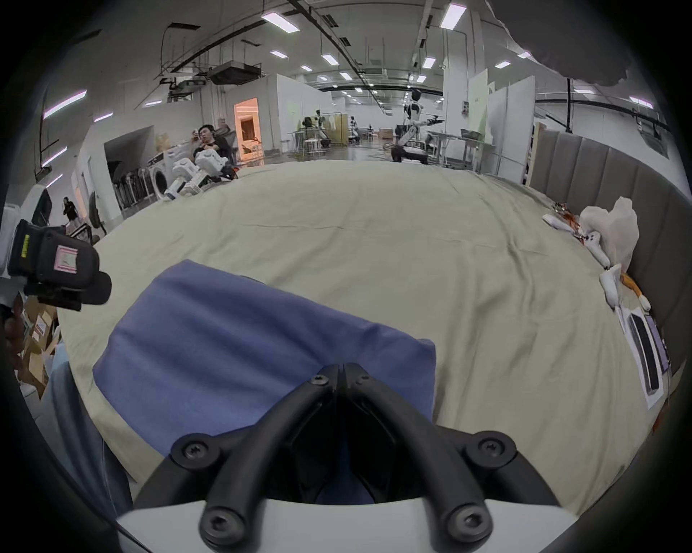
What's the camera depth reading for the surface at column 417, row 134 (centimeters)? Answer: 321.3
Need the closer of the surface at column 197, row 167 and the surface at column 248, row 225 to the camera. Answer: surface at column 248, row 225
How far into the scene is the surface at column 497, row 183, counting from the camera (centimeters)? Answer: 65.1
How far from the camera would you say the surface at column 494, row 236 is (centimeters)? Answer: 29.1
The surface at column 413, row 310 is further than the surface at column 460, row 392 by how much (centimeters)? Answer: 6.1
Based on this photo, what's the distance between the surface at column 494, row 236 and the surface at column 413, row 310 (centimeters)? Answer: 24.8
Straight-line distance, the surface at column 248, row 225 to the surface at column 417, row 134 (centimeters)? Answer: 424.7
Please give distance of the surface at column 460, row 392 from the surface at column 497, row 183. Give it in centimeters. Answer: 90.7
